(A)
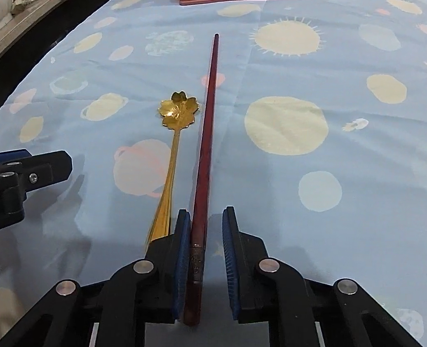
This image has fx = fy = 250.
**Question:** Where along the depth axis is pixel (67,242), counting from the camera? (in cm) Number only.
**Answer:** 13.7

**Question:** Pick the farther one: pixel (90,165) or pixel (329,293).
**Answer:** pixel (90,165)

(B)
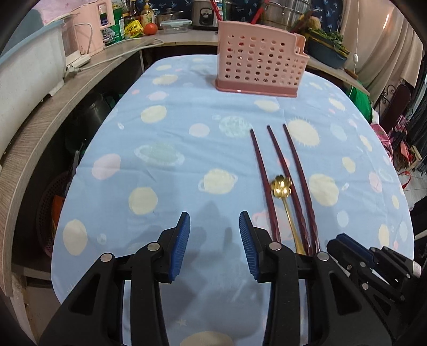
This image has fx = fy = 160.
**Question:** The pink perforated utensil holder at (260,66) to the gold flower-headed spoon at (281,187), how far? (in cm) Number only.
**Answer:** 23.1

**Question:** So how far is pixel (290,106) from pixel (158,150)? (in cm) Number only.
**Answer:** 25.8

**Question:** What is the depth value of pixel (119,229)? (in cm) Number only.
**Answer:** 15.0

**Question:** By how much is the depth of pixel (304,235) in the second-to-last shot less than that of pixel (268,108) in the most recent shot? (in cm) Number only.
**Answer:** 15.5

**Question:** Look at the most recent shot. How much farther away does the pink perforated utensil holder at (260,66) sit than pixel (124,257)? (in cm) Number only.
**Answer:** 18.4

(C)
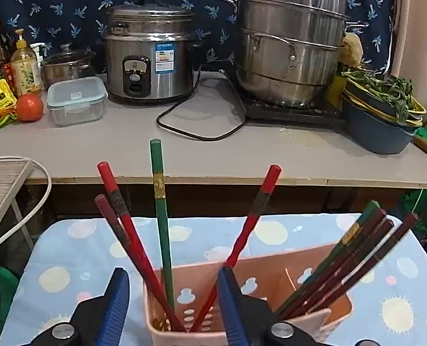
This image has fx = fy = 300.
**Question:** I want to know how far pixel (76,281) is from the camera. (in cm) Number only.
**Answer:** 35.4

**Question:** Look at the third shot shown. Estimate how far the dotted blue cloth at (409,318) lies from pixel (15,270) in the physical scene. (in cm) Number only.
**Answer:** 77.2

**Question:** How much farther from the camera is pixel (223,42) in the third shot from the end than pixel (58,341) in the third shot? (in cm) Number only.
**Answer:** 15.5

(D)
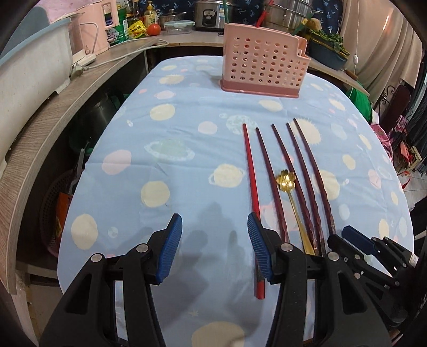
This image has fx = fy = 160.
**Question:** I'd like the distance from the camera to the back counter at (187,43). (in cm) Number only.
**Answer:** 46.3

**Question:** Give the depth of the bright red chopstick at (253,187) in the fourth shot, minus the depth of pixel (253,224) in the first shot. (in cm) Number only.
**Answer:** 6.4

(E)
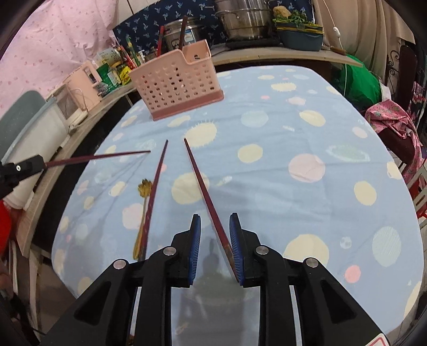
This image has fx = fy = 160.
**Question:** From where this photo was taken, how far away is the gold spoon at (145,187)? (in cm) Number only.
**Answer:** 22.9

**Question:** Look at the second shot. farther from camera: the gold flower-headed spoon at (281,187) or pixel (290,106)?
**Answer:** pixel (290,106)

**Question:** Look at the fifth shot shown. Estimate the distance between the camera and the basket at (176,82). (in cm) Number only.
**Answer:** 30.5

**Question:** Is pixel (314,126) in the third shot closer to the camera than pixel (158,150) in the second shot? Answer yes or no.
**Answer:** No

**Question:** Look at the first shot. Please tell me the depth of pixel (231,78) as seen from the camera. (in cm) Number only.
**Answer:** 18.7

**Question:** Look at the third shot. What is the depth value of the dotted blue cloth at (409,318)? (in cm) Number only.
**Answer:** 32.8

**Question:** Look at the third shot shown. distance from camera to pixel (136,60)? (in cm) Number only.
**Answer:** 67.0

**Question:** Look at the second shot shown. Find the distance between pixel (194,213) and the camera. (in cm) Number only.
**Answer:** 16.7

